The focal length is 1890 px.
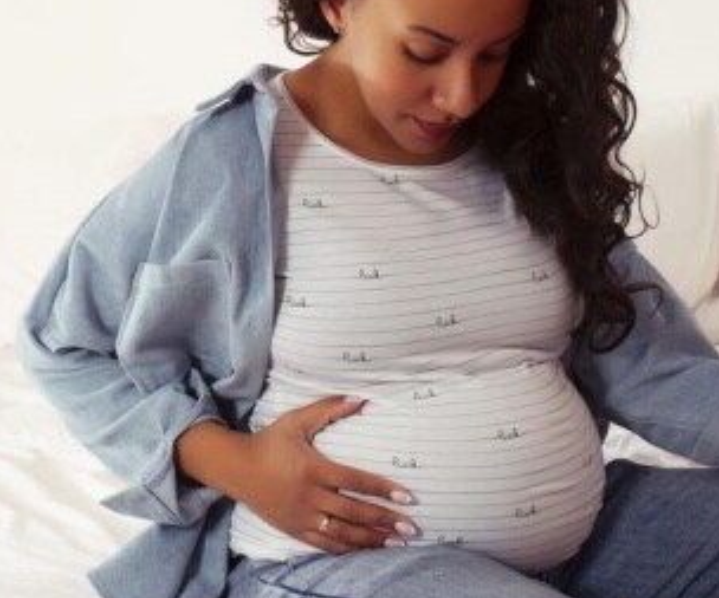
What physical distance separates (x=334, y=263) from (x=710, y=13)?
143 centimetres

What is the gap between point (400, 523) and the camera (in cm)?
126

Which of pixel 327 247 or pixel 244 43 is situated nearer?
pixel 327 247

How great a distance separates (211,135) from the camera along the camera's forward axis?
4.42 feet

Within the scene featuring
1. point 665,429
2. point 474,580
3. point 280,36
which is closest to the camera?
point 474,580

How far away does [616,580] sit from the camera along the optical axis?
1350mm

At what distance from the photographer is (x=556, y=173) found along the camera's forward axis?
4.60 ft

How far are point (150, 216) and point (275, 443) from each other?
19 centimetres

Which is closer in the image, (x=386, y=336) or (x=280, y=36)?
(x=386, y=336)

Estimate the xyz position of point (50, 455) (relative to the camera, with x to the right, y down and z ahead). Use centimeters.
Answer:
(-33, 17, 200)

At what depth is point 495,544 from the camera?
1.28 m

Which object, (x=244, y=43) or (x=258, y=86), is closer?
(x=258, y=86)

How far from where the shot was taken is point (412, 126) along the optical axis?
1.34 meters

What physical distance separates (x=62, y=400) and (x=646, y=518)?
430 millimetres

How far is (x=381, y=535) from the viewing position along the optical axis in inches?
49.4

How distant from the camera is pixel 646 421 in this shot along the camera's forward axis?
1424 millimetres

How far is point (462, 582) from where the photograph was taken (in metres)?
1.18

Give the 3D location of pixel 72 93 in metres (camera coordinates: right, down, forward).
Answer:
(-0.50, -0.36, 3.23)

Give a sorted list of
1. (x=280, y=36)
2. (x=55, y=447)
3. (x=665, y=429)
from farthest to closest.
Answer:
(x=280, y=36)
(x=55, y=447)
(x=665, y=429)

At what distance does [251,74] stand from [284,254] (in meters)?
0.15

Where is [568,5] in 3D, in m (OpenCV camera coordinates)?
(0.15, -0.21, 1.33)

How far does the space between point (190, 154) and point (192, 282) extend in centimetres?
9

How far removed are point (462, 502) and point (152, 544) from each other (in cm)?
25
